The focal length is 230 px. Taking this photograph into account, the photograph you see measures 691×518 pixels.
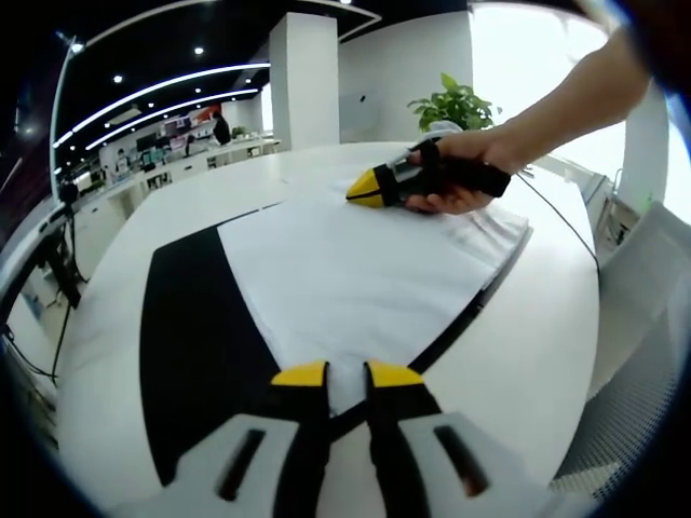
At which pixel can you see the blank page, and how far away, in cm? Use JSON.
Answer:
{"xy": [346, 271], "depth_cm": 19.4}

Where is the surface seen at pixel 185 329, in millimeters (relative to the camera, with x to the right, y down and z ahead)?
(-129, 56, 140)

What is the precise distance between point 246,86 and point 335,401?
745.2cm

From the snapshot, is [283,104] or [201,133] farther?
[201,133]

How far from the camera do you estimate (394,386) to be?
0.085 m

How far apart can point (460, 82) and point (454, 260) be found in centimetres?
284.3

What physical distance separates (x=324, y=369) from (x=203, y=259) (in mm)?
203

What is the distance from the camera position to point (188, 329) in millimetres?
141

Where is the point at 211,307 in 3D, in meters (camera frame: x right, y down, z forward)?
(-0.114, 0.040, 0.162)

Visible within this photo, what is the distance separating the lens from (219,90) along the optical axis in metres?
4.369

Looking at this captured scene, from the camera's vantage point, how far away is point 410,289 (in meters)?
0.169

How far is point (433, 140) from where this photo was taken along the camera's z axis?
246 millimetres

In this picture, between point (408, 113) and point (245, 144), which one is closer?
point (245, 144)

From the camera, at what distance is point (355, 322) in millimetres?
148

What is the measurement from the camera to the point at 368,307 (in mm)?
159

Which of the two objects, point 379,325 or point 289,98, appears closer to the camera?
point 379,325

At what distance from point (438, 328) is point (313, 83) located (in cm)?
310.8

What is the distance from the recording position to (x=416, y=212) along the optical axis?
28.0 cm
